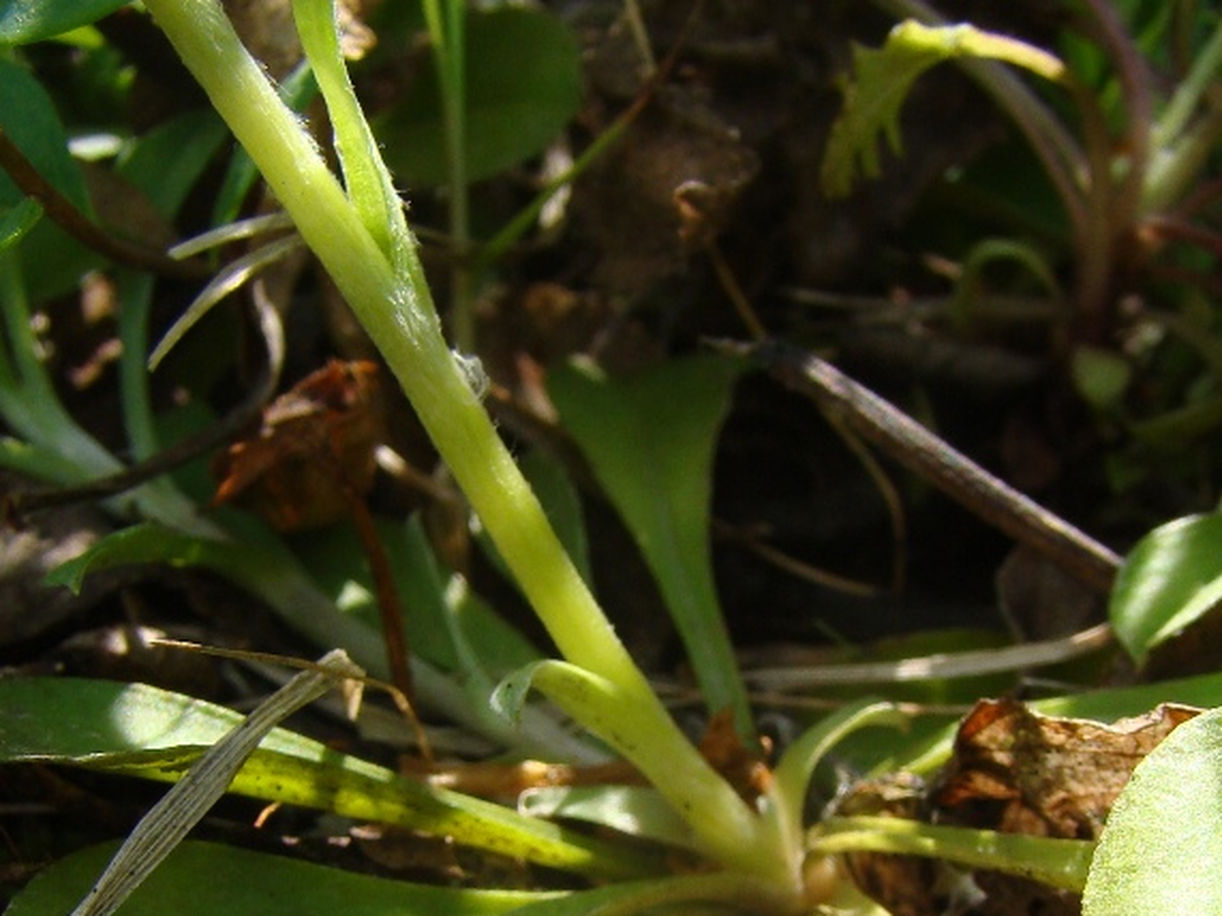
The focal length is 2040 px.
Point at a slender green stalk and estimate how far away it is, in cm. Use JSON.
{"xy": [454, 422], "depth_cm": 12.7}
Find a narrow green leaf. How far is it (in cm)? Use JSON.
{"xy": [185, 737], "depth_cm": 12.9}
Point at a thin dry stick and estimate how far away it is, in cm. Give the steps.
Location: (942, 463)
Opposite edges: (762, 343), (1113, 578)
Apparent span = √((1113 − 762)² + (578 − 343)²) = 422 px
True span ≈ 3.1 cm
Depth = focal length × true span / apparent span = 2040 × 3.1 / 422 = 15.0 cm
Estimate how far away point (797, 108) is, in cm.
16.5
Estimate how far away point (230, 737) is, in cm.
12.8
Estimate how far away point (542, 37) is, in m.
0.163
